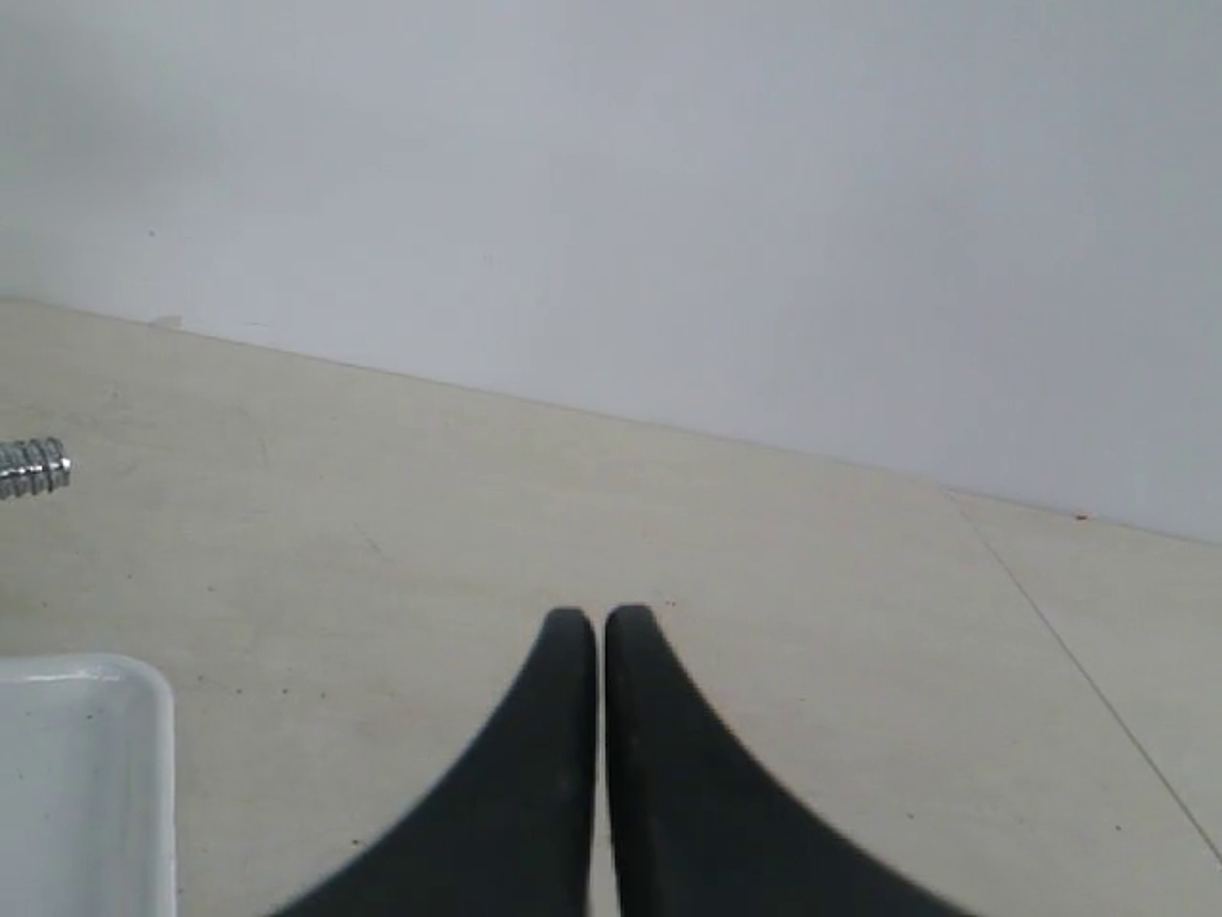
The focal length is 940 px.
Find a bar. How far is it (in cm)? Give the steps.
Position in the image: (33, 467)
Opposite edges: (36, 438), (36, 495)
Size in the image = 495 - 438 = 57 px
True size ~ 2.5 cm
Distance = focal length * true size / size in the image = 940 * 2.5 / 57 = 41.2 cm
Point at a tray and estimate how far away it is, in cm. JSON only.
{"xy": [77, 763], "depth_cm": 33.6}
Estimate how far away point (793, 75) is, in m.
0.597
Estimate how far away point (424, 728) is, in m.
0.388
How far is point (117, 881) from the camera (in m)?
0.299
